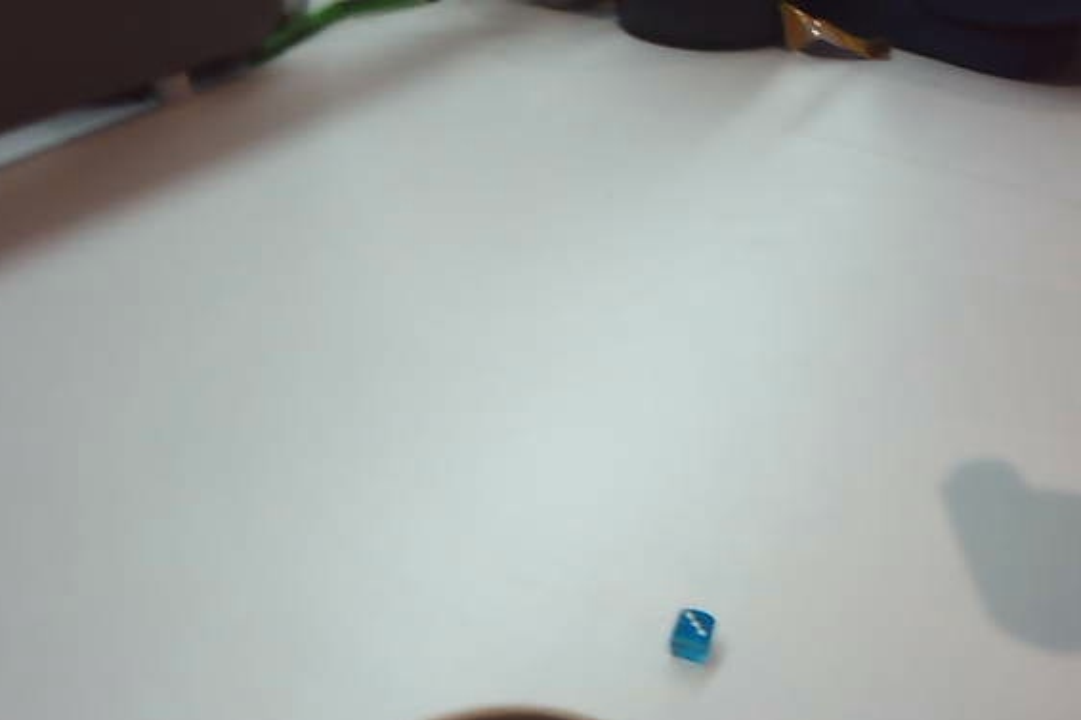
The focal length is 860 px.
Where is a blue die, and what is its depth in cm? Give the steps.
Pixel: (696, 625)
Edge pixels: (687, 659), (696, 610)
Span in pixels = √((696 - 687)² + (659 - 610)²) = 50 px
Physical span ≈ 1.5 cm
Distance from the camera = focal length · physical span / span in pixels = 860 · 1.5 / 50 = 25.8 cm
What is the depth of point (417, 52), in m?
0.674
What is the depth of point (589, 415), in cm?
35.7
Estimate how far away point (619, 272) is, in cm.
44.0
